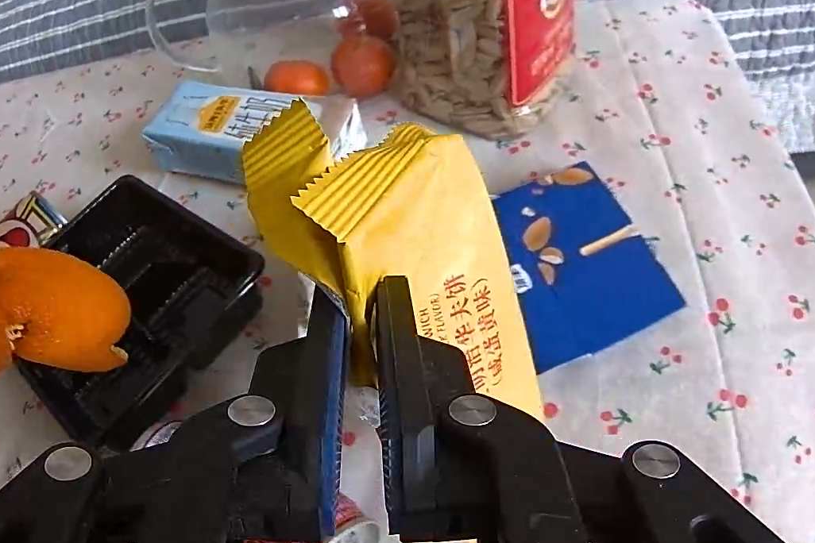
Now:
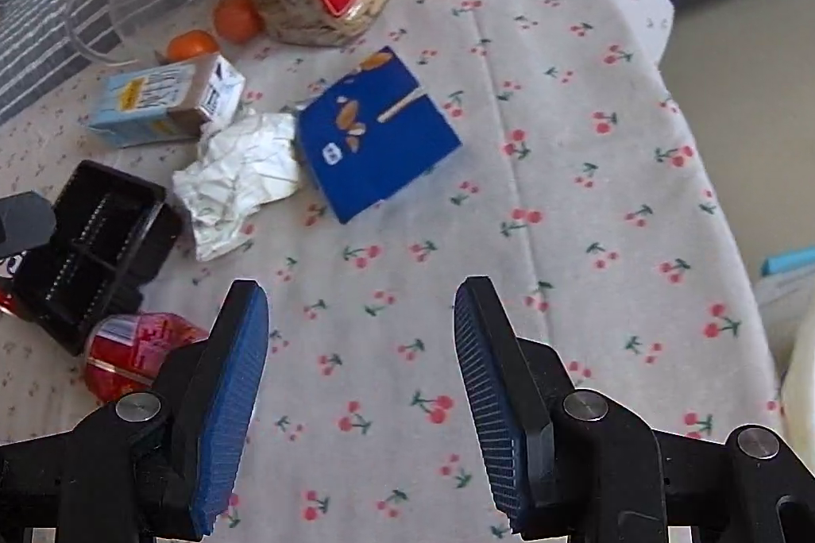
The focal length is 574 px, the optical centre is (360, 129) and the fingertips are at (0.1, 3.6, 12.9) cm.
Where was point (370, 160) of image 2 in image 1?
[570, 299]
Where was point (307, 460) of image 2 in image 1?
out of view
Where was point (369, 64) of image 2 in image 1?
[563, 178]
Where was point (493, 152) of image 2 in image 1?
[698, 319]
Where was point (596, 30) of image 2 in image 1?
[784, 205]
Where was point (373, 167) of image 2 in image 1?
[575, 309]
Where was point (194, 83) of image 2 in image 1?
[321, 129]
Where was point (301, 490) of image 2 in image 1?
out of view
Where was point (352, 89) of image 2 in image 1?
[541, 202]
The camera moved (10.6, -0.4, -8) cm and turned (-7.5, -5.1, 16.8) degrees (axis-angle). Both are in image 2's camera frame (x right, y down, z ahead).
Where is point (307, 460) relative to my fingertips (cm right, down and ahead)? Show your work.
In image 1: out of view, so can't triangulate
Depth by eye ≈ 21.7 cm
Right of the camera ≈ -2.3 cm
Down from the camera ≈ 14.3 cm
From the fingertips = (right, down, depth) - fingertips = (-2.3, 14.3, 21.7) - (0.1, 3.6, 12.9) = (-2.4, 10.7, 8.8) cm
Would closing now pinch that exact spot? no
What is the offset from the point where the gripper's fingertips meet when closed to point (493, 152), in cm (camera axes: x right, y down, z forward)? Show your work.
In image 1: (698, 319)
Lens distortion: too large to triangulate
Depth by eye ≈ 27.0 cm
Right of the camera = (x - centre x) · depth / focal length = (493 - 360) · 27.0 / 574 = 6.3 cm
Down from the camera = (y - centre y) · depth / focal length = (152 - 129) · 27.0 / 574 = 1.1 cm
From the fingertips = (right, down, depth) - fingertips = (6.3, 1.1, 27.0) - (0.1, 3.6, 12.9) = (6.2, -2.5, 14.1) cm
Would closing now pinch that exact spot? no
